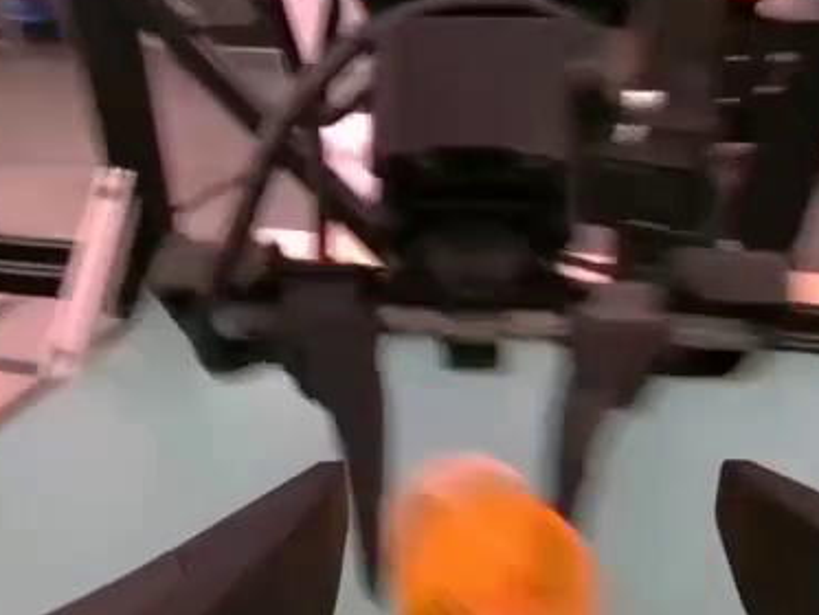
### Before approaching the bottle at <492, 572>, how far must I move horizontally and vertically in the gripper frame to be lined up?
0.4 centimeters to the left, 4.3 centimeters down

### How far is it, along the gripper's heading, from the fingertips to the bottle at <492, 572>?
around 3.7 centimeters

